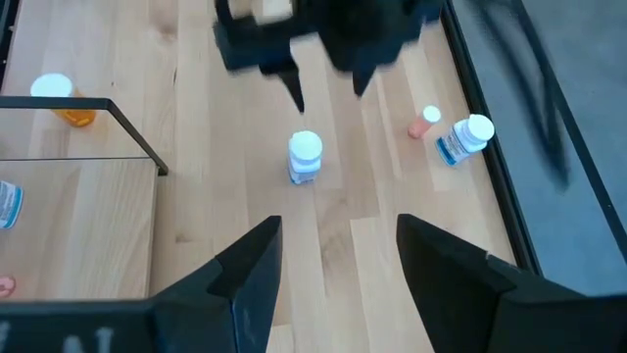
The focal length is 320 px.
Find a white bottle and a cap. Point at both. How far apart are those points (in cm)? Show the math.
White bottle: pixel (464, 141), depth ~ 44.8 cm
Cap: pixel (53, 84), depth ~ 38.9 cm
Difference in the image plane ~ 53.8 cm
Depth difference = 44.8 - 38.9 = 5.9 cm
Total distance = sqrt(difference in the image plane**2 + depth difference**2) = sqrt(53.8**2 + 5.9**2) = 54.1 cm
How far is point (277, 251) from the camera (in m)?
0.093
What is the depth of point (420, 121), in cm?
47.2
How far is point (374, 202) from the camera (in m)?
0.470
